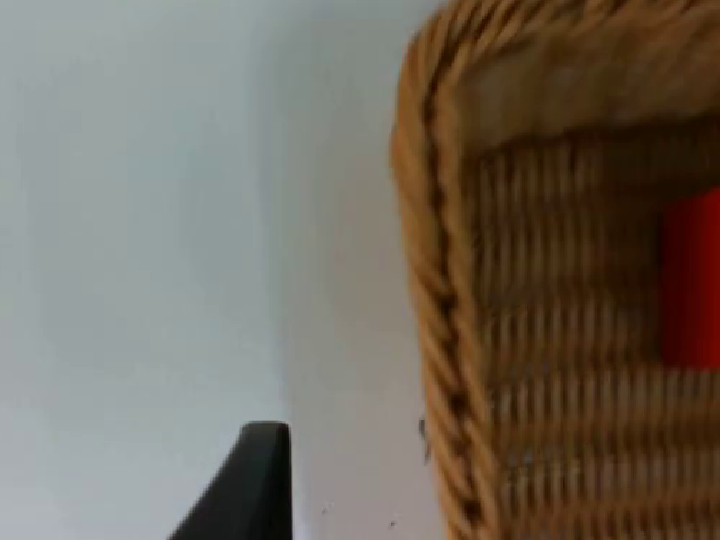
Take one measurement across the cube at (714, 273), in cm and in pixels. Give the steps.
Physical size ≈ 4.9 cm
Edge pixels: (714, 189), (714, 367)
Apparent size = 367 - 189 = 178 px
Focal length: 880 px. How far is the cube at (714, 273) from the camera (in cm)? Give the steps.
Distance from the camera = focal length * physical size / apparent size = 880 * 4.9 / 178 = 24.2 cm
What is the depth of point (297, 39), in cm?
26.7
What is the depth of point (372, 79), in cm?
27.1
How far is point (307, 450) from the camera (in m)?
0.262
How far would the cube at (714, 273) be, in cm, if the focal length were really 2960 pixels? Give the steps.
Distance from the camera = focal length * physical size / apparent size = 2960 * 4.9 / 178 = 81.5 cm
